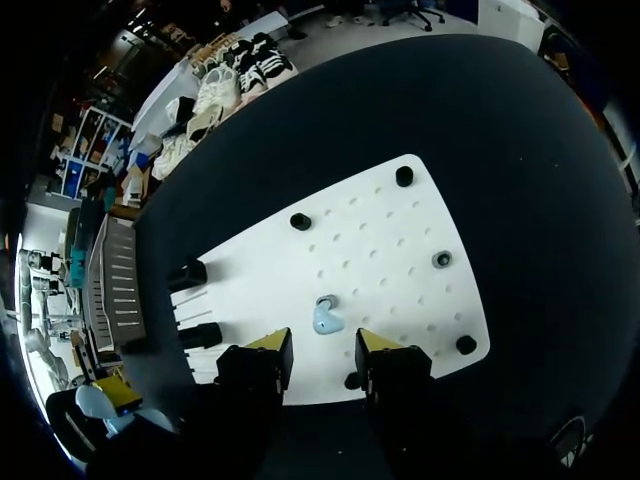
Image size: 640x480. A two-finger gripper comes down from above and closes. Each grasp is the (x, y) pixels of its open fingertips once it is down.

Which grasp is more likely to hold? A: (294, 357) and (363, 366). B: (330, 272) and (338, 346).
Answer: B

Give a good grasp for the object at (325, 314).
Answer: [[307, 318], [363, 301]]

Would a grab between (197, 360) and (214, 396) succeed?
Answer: No

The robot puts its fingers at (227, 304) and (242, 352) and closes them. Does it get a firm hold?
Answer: No

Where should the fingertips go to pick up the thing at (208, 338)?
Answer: [[200, 314], [213, 356]]

